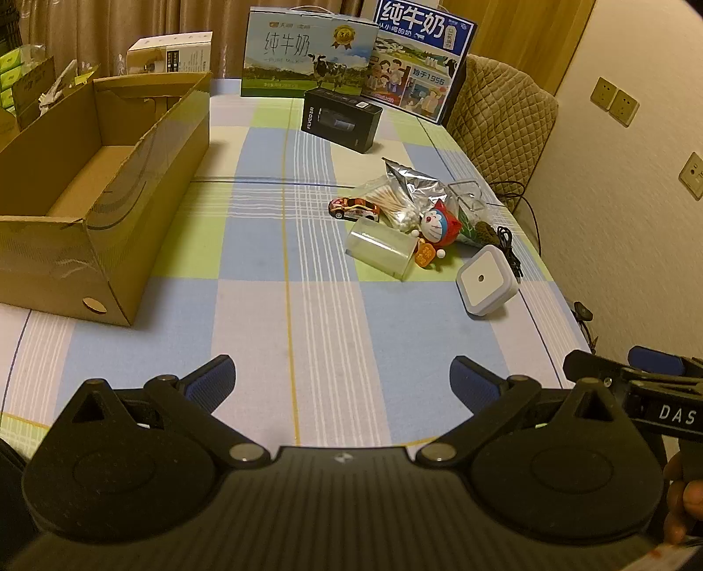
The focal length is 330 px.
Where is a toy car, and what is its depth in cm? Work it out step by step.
Position in the image: (354, 207)
Edges: (327, 207), (380, 211)
Apparent span = √((380 - 327)² + (211 - 207)²) = 53 px
True span ≈ 6.6 cm
Distance = focal length × true span / apparent span = 330 × 6.6 / 53 = 41.1 cm
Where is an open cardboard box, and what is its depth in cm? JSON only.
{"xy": [110, 246], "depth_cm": 19.8}
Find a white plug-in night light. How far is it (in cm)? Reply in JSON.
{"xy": [487, 286], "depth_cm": 32.5}
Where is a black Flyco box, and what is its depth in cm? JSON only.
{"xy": [341, 119], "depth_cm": 49.6}
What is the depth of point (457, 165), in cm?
57.9
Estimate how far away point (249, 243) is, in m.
0.348
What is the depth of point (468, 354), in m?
0.309
